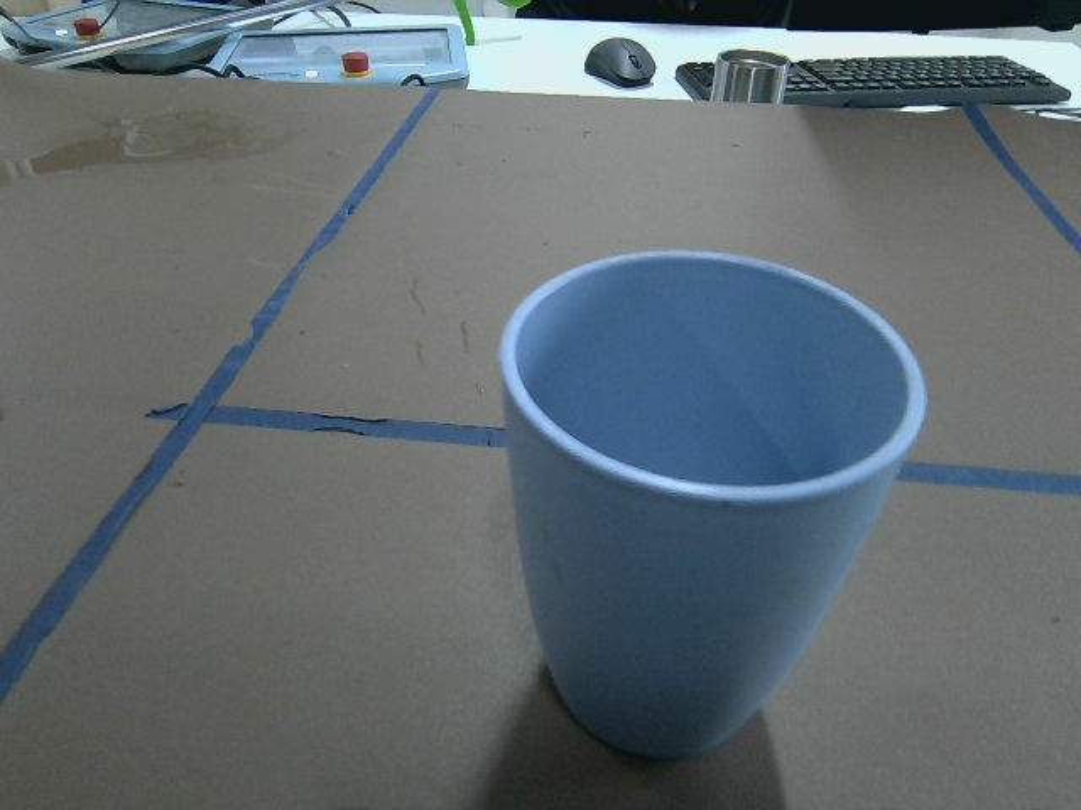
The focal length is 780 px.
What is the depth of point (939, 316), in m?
0.362
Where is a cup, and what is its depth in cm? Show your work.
Pixel: (715, 414)
Edges: (700, 252), (744, 721)
Span in pixels = √((744 − 700)² + (721 − 252)²) = 471 px
True span ≈ 11.0 cm
Depth = focal length × true span / span in pixels = 780 × 11.0 / 471 = 18.2 cm
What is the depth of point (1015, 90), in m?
0.906
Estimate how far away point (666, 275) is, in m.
0.179
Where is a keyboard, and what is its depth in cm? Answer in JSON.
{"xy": [875, 80], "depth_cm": 92.0}
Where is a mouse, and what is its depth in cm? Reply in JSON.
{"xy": [617, 59], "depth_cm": 95.8}
